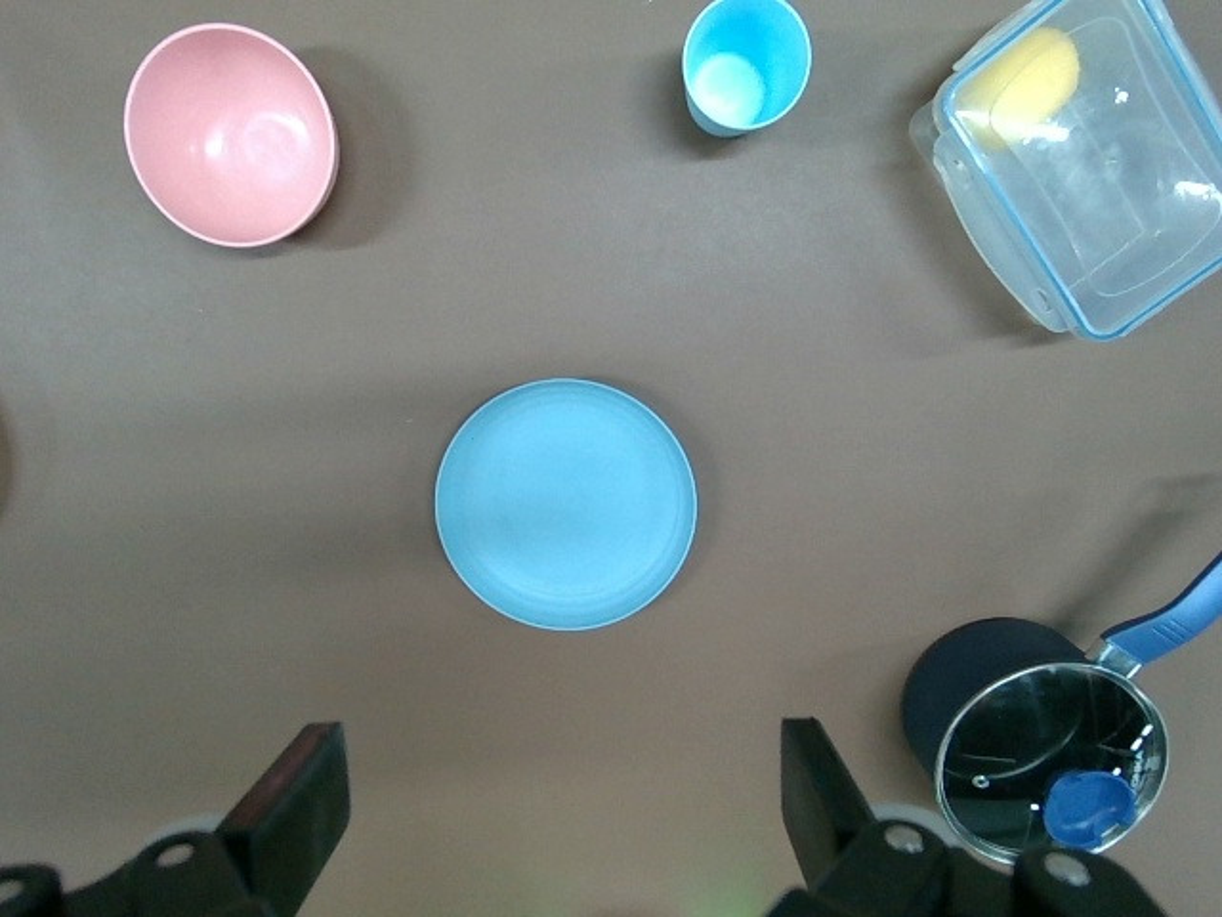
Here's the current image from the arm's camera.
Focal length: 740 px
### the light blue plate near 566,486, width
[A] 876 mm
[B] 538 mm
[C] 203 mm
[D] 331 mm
[C] 203 mm

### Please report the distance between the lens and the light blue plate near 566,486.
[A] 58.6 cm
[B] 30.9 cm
[A] 58.6 cm

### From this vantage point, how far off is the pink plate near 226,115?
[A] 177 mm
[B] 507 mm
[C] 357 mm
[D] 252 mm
[B] 507 mm

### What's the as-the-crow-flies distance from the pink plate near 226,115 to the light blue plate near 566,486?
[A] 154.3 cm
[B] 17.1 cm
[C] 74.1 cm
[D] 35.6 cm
[D] 35.6 cm

